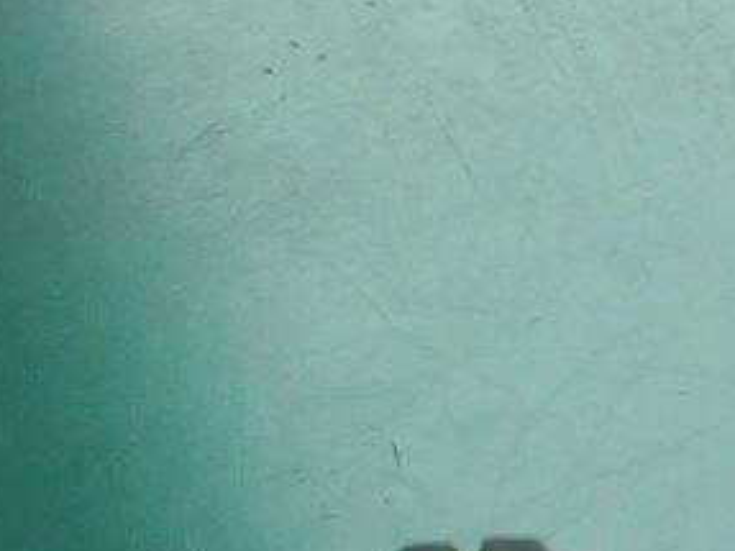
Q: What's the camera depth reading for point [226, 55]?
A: 0.400 meters
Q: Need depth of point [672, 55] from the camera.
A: 0.391 meters
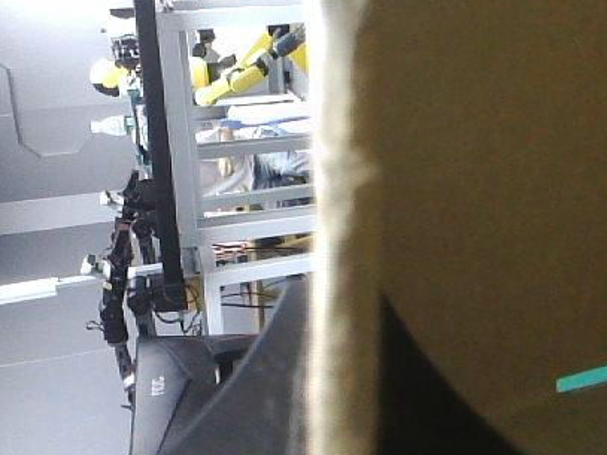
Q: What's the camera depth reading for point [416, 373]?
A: 0.089 meters
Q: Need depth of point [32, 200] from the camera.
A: 4.896 meters
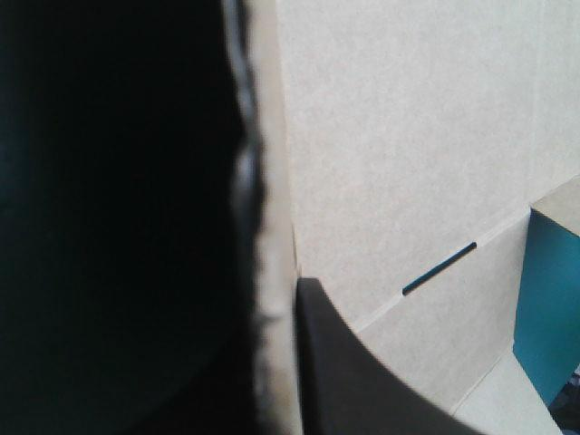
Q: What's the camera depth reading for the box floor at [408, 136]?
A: 0.180 meters
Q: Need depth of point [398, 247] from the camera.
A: 0.190 meters
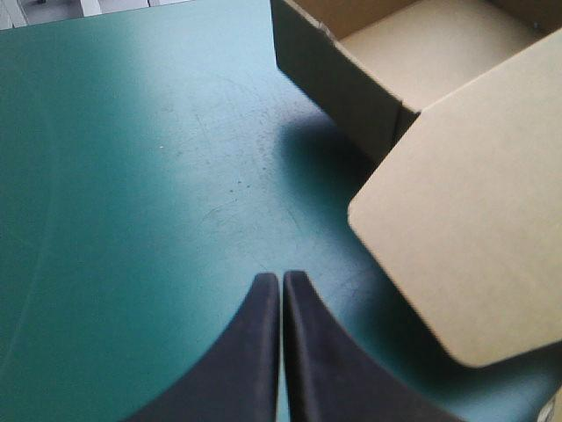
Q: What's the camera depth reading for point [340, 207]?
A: 0.398 meters
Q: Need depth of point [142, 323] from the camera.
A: 0.325 meters
